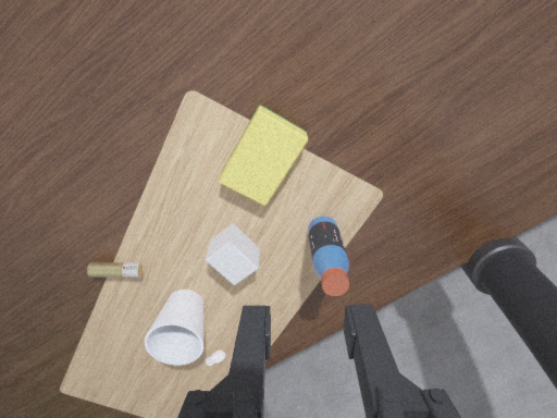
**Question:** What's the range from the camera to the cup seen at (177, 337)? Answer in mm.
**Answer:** approximately 562 millimeters

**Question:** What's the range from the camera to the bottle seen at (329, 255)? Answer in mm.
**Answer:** approximately 438 millimeters

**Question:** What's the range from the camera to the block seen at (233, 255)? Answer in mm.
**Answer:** approximately 483 millimeters

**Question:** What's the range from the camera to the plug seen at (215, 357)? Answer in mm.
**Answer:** approximately 623 millimeters

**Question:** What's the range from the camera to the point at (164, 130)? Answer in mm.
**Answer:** approximately 457 millimeters

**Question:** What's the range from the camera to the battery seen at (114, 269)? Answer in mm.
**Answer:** approximately 529 millimeters

